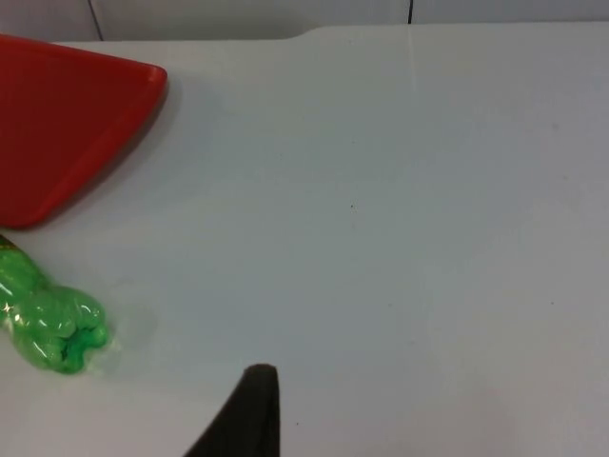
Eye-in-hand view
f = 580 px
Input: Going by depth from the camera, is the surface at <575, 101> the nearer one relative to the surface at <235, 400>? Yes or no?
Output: No.
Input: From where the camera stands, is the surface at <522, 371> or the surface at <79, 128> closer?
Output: The surface at <522, 371>.
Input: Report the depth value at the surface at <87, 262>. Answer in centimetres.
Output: 50.2 cm.
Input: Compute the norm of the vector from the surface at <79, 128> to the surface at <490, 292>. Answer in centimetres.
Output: 44.0 cm.
